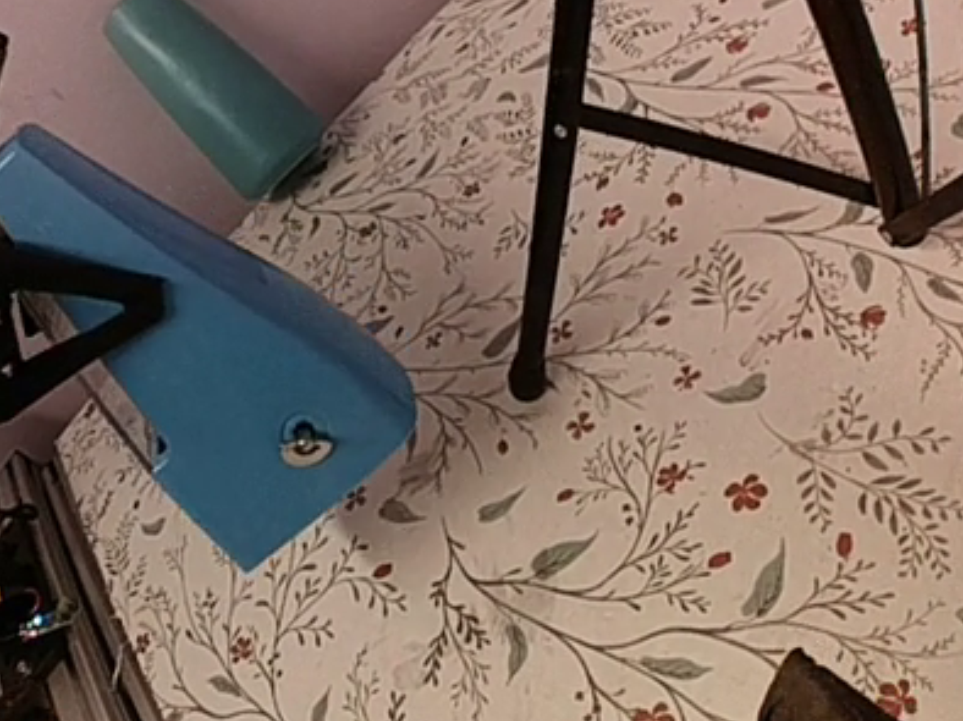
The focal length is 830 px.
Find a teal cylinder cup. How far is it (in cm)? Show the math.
Position in the image: (223, 98)
Opposite edges: (175, 119), (244, 50)
Apparent span = √((244 - 175)² + (119 - 50)²) = 98 px
Physical span ≈ 8.4 cm
Distance = focal length · physical span / apparent span = 830 · 8.4 / 98 = 71.1 cm
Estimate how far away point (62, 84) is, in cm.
70.5
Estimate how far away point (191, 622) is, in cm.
45.3
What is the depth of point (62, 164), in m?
0.302
